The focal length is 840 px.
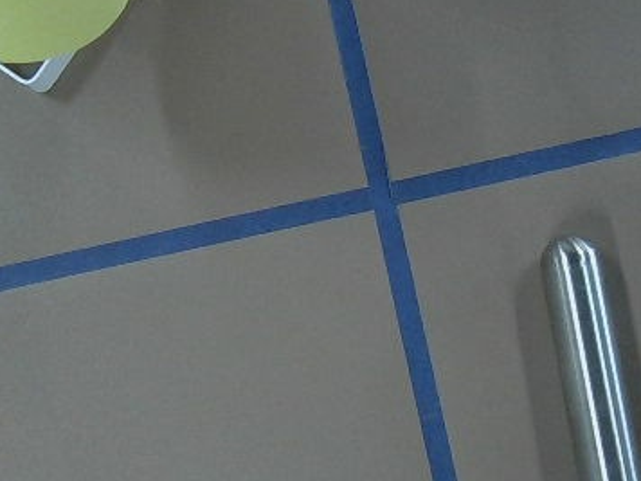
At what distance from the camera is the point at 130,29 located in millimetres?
362

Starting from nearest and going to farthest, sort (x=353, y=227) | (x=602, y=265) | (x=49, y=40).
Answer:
1. (x=49, y=40)
2. (x=602, y=265)
3. (x=353, y=227)

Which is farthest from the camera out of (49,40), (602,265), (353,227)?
(353,227)

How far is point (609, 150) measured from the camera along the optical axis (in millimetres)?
343

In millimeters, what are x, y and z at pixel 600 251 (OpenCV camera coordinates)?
(116, 4, 340)

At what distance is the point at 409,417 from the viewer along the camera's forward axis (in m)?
0.34

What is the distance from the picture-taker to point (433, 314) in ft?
1.13

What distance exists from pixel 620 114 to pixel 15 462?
289 millimetres

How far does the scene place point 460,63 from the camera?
350 mm

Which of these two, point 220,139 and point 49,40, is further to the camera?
point 220,139

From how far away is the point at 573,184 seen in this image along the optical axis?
343mm

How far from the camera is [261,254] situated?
351mm

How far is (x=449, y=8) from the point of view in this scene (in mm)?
352

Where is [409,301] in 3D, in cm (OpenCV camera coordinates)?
(3.7, 2.5, 34.4)

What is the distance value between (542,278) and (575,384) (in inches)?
1.76

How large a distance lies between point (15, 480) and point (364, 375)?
15.0cm

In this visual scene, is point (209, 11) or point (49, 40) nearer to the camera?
point (49, 40)

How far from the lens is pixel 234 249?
352mm

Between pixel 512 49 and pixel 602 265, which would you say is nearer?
pixel 602 265

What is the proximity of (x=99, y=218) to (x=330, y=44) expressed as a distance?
0.12m

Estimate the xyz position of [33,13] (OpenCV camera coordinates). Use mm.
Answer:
(-84, -67, 259)

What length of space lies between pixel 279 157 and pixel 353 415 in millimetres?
111

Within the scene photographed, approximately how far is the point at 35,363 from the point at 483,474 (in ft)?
0.62
